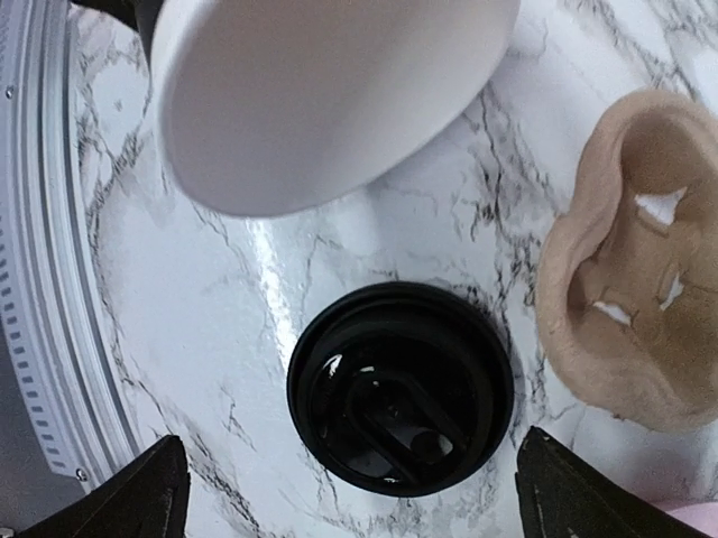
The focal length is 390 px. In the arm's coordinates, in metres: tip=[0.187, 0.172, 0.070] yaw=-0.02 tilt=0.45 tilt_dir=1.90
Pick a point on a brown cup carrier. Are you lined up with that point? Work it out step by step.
Brown cup carrier: at (626, 297)
Spot straight below the gripper: (371, 405)
Offset right in the picture ≈ 0.103 m
Offset up in the picture ≈ 0.037 m
Picture right, in the arm's axes = (cos(yaw), sin(yaw)) = (cos(-0.02), sin(-0.02)) = (1.000, -0.020)
Picture up, in the arm's axes = (-sin(yaw), cos(yaw)) = (0.020, 1.000)
Move = offset right × picture right + offset up × picture up = 0.103 × (1.000, -0.020) + 0.037 × (0.020, 1.000) = (0.104, 0.035) m
New position = tip + move = (0.187, 0.172) + (0.104, 0.035) = (0.291, 0.207) m
Distance to move = √(0.104² + 0.035²) = 0.110 m
Lined up (within 0.02 m)? 0.110 ≥ 0.02, so no
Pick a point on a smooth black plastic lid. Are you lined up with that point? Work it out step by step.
Smooth black plastic lid: at (399, 383)
Spot straight below the gripper: (371, 405)
Offset right in the picture ≈ 0.010 m
Offset up in the picture ≈ 0.009 m
Picture right, in the arm's axes = (cos(yaw), sin(yaw)) = (cos(-0.02), sin(-0.02)) = (1.000, -0.020)
Picture up, in the arm's axes = (-sin(yaw), cos(yaw)) = (0.020, 1.000)
Move = offset right × picture right + offset up × picture up = 0.010 × (1.000, -0.020) + 0.009 × (0.020, 1.000) = (0.010, 0.009) m
New position = tip + move = (0.187, 0.172) + (0.010, 0.009) = (0.197, 0.181) m
Distance to move = √(0.010² + 0.009²) = 0.013 m
Lined up (within 0.02 m)? 0.013 < 0.02, so yes
